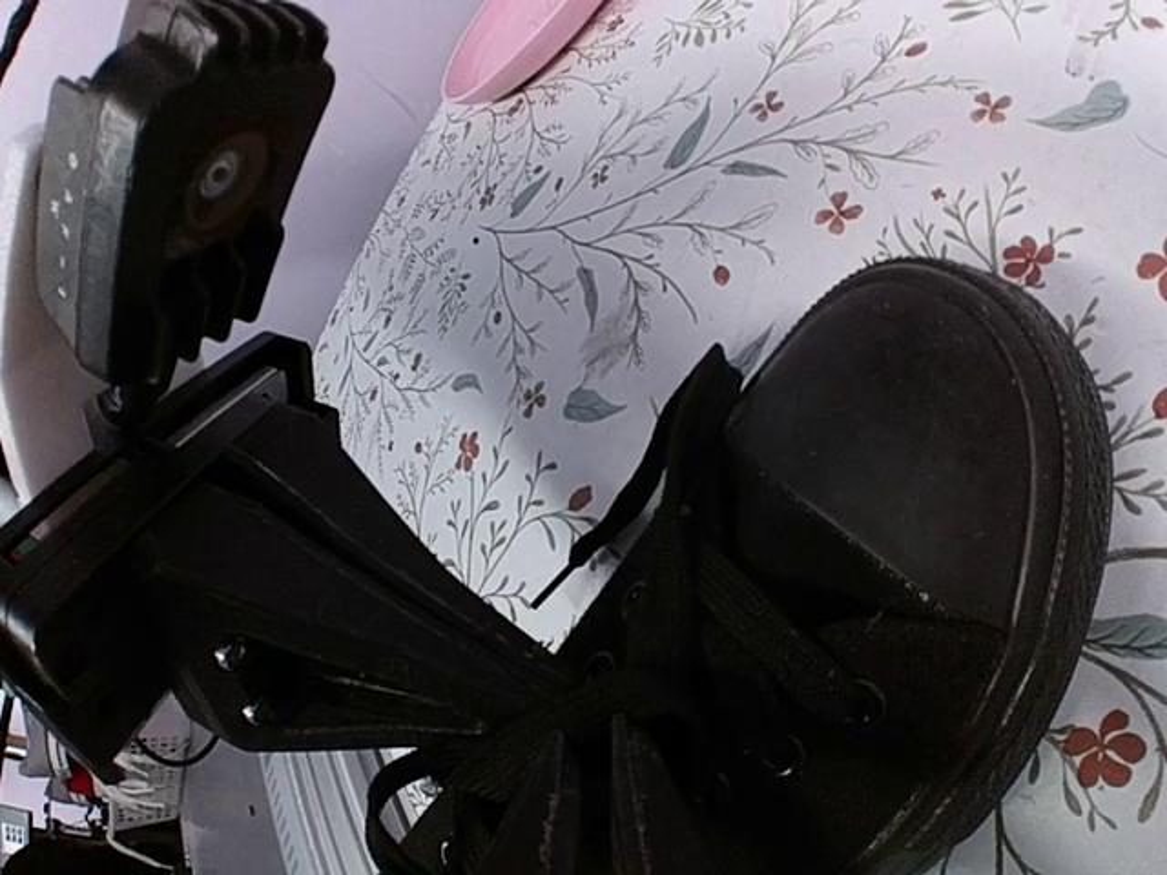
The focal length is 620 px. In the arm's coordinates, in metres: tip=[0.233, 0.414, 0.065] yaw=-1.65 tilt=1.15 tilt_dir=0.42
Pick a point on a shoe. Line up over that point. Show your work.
Shoe: at (825, 657)
Going straight down, the gripper lands at: (594, 752)
Offset right in the image ≈ 0.035 m
Offset up in the image ≈ 0.012 m
Image right, in the arm's axes = (cos(yaw), sin(yaw)) = (cos(-1.65), sin(-1.65)) = (-0.079, -0.997)
Image up, in the arm's axes = (-sin(yaw), cos(yaw)) = (0.997, -0.079)
Move = offset right × image right + offset up × image up = 0.035 × (-0.079, -0.997) + 0.012 × (0.997, -0.079) = (0.009, -0.036) m
Target = tip + move = (0.233, 0.414) + (0.009, -0.036) = (0.242, 0.378) m
Length of the move = √(0.009² + (-0.036)²) = 0.037 m
Lined up before moving (within 0.02 m)? 0.037 ≥ 0.02, so no
